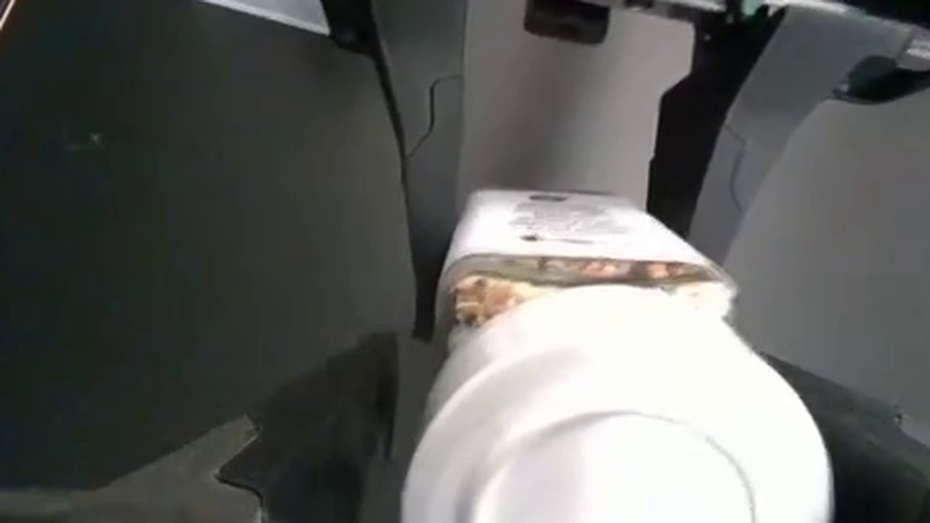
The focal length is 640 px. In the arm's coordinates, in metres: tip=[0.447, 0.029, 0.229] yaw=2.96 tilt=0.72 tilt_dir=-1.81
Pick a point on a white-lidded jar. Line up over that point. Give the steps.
White-lidded jar: pixel (617, 480)
Going straight down, the gripper lands at: (556, 355)
Error right in the picture ~ -0.001 m
Error up in the picture ~ -0.021 m
Picture right, in the arm's axes = (cos(yaw), sin(yaw)) = (cos(2.96), sin(2.96)) = (-0.984, 0.181)
Picture up, in the arm's axes = (-sin(yaw), cos(yaw)) = (-0.181, -0.984)
Move = error right * picture right + error up * picture up = -0.001 * (-0.984, 0.181) + (-0.021) * (-0.181, -0.984) = (0.005, 0.020) m
Target = tip + move = (0.447, 0.029) + (0.005, 0.020) = (0.452, 0.049) m
Distance to move = sqrt(0.005**2 + 0.020**2) = 0.021 m
Already lined up (within 0.02 m)? 0.021 >= 0.02, so no
